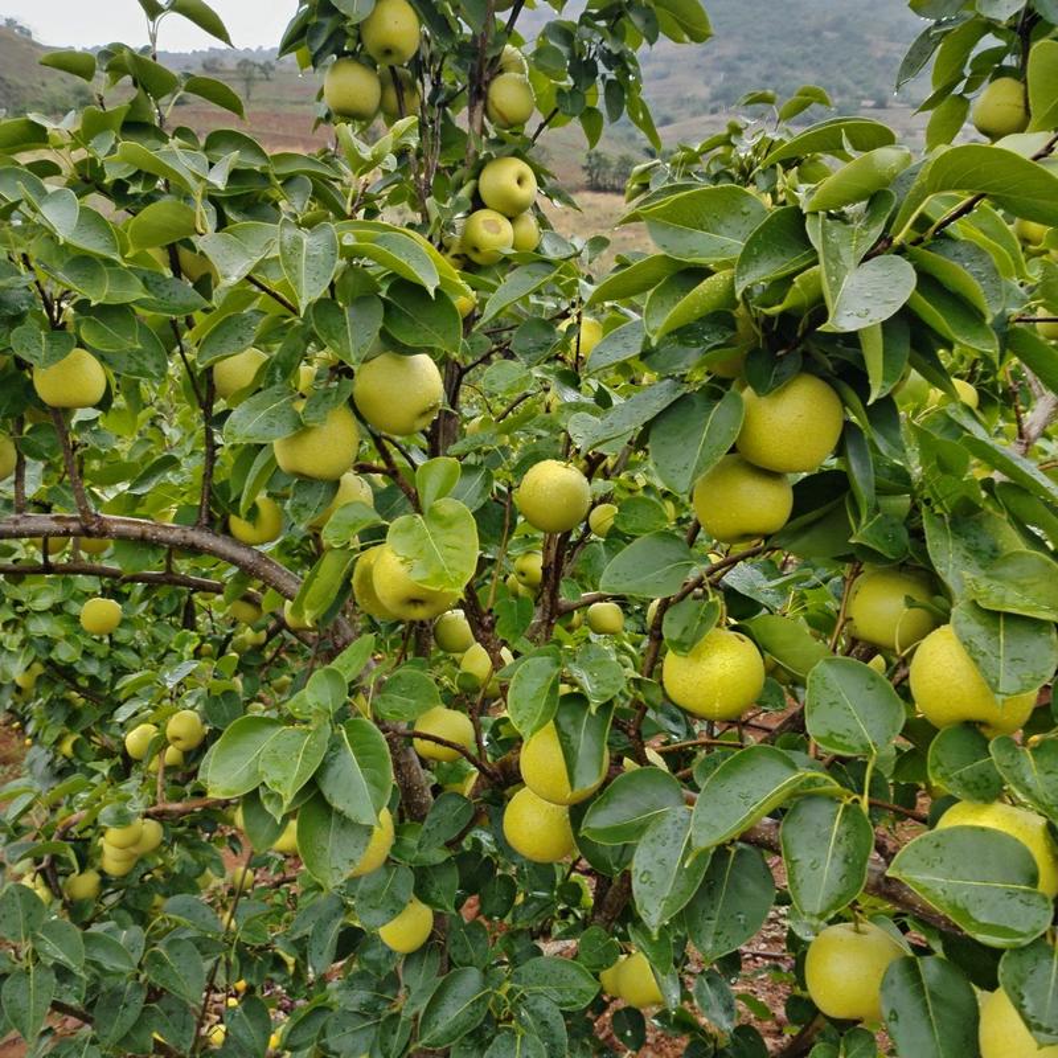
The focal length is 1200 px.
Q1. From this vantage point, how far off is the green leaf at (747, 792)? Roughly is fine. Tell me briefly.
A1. Looking through the camera, the green leaf at (747, 792) is about 30 inches away.

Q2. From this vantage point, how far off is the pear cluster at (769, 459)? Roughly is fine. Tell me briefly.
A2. Looking through the camera, the pear cluster at (769, 459) is about 33 inches away.

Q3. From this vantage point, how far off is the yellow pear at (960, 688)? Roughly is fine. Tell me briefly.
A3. Looking through the camera, the yellow pear at (960, 688) is about 31 inches away.

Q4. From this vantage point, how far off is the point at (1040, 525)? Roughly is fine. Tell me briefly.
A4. Looking through the camera, the point at (1040, 525) is about 33 inches away.

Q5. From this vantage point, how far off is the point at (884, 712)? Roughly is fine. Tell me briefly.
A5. Looking through the camera, the point at (884, 712) is about 32 inches away.

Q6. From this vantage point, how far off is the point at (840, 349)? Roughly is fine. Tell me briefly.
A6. Looking through the camera, the point at (840, 349) is about 33 inches away.

